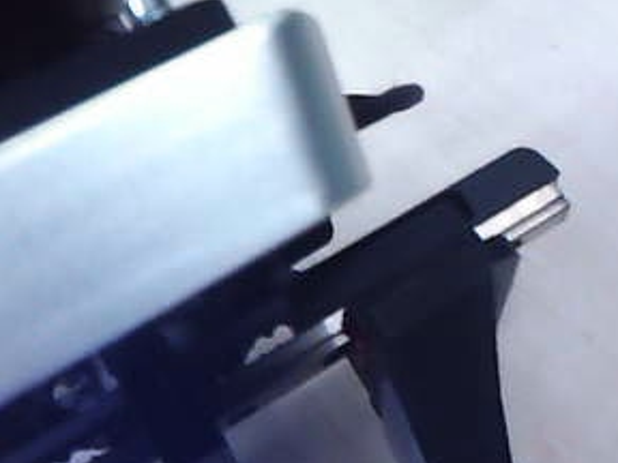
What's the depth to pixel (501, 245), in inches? about 6.8 in
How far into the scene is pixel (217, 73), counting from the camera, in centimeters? about 9.3 cm
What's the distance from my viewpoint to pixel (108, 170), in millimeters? about 88 mm
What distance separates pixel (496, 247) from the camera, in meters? about 0.171 m
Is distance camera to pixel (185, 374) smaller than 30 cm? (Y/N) Y
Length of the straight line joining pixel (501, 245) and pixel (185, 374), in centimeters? about 5.8 cm
